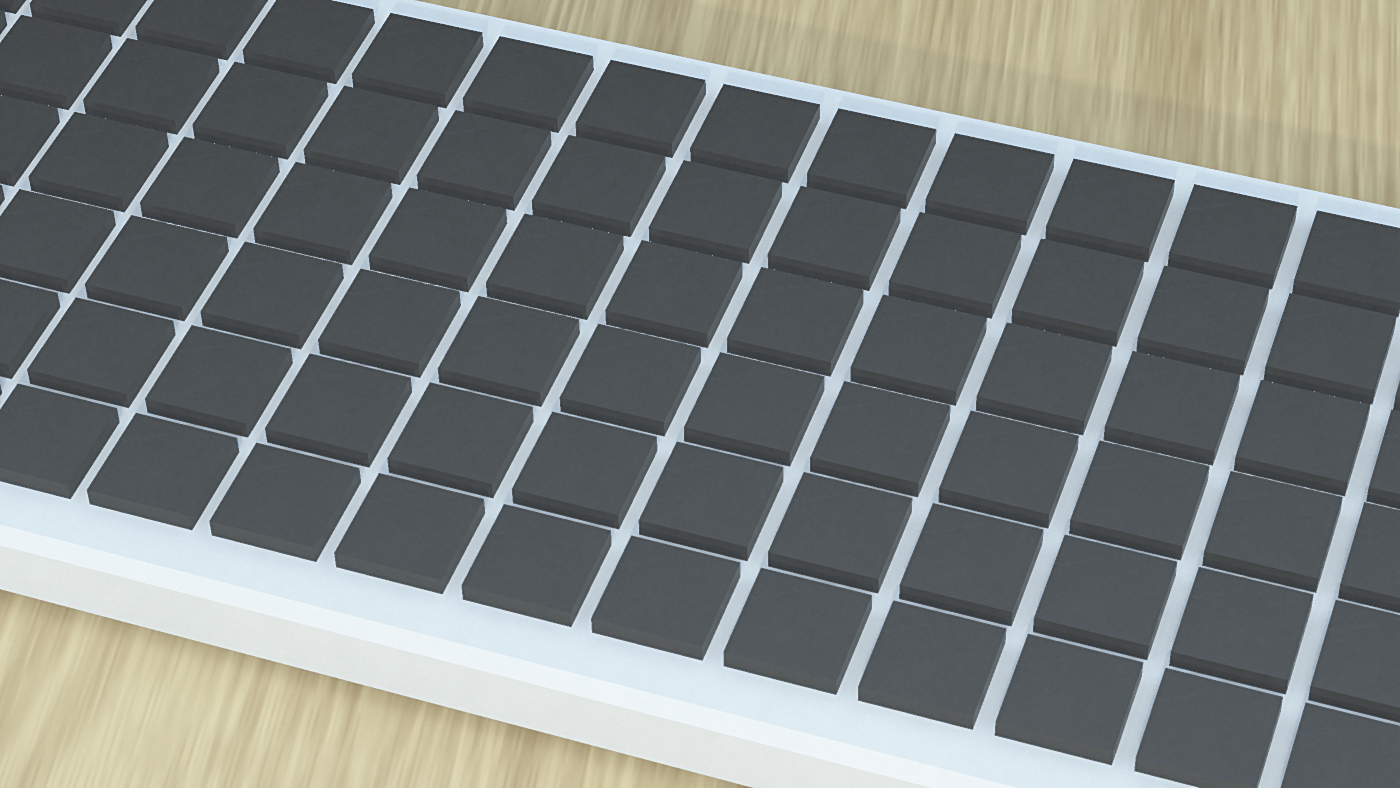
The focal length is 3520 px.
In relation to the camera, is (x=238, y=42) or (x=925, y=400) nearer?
(x=925, y=400)

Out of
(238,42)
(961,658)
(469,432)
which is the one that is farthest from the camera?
(238,42)

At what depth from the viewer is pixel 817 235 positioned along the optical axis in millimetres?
531

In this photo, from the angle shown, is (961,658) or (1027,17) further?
(1027,17)

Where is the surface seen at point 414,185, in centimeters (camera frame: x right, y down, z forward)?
(-4.4, -3.2, 54.5)

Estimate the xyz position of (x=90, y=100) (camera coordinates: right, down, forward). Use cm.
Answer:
(-9.6, -4.6, 55.6)

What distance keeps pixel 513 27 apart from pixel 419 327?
73 millimetres

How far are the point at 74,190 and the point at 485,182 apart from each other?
6.3 centimetres

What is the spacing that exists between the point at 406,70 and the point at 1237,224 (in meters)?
0.133

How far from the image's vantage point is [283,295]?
524 mm

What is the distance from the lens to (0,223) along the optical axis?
536mm

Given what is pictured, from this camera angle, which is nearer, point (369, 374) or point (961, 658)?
point (961, 658)

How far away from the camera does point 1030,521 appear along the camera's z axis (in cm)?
49.2

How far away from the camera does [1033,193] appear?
1.760 feet

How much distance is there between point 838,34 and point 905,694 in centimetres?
15.8

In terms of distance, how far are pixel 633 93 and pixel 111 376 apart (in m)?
0.097

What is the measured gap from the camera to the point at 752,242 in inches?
20.87

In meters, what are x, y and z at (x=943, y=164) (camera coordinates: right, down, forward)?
(0.037, -0.035, 0.541)

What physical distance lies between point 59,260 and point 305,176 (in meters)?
0.040

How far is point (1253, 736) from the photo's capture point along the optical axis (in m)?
0.462

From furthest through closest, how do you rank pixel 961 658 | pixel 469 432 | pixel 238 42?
pixel 238 42 → pixel 469 432 → pixel 961 658

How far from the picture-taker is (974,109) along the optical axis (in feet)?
1.890

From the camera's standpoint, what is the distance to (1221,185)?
541 mm
